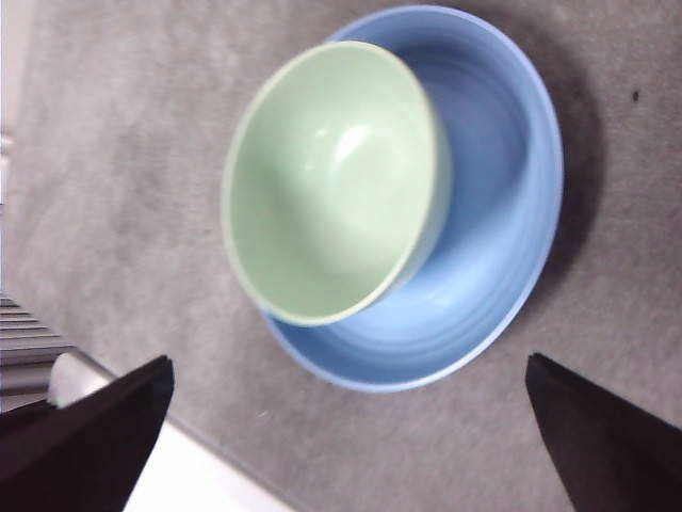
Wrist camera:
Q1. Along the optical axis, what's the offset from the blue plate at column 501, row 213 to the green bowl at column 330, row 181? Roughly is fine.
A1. 62 millimeters

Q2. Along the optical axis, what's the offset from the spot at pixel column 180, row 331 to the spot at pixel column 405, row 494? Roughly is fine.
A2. -137 millimeters

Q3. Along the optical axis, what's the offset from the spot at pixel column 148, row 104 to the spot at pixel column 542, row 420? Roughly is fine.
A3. -339 millimeters

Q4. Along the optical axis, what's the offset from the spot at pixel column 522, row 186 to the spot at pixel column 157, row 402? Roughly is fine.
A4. -109 millimeters

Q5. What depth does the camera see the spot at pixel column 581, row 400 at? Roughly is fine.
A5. 97 millimeters

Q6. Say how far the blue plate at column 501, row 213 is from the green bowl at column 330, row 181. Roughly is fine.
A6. 107 millimeters

